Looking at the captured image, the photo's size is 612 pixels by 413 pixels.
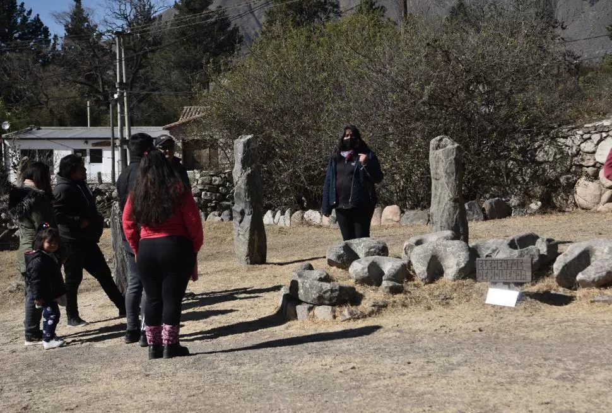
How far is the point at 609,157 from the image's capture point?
5.28m

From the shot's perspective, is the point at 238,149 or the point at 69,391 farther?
the point at 238,149

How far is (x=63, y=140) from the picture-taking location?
4172cm

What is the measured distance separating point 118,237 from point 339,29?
15.3 m

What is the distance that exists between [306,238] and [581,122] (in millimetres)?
6605

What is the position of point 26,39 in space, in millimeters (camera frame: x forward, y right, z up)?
(55031, -22544, 13501)

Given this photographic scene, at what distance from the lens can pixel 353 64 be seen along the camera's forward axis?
1666 centimetres

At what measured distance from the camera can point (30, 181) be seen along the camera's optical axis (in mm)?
7027

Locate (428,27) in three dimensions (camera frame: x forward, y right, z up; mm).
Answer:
(16031, 2887, 4215)

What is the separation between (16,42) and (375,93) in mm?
44856

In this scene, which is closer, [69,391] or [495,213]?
[69,391]

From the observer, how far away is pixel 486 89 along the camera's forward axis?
14680 mm

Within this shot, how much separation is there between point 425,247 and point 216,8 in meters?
41.1

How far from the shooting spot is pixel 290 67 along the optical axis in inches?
743

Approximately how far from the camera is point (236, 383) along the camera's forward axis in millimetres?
4734

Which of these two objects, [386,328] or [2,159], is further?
[2,159]

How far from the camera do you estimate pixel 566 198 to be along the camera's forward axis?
14.6m

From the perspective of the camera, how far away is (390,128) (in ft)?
49.9

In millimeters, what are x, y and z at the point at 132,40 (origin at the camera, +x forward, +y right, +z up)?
(45906, -11666, 11177)

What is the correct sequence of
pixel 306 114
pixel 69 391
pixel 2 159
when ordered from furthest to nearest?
pixel 2 159 → pixel 306 114 → pixel 69 391

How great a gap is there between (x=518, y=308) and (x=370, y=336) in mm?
1468

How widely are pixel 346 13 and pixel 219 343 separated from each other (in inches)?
1172

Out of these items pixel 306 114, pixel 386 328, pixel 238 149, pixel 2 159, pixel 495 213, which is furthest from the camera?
pixel 2 159
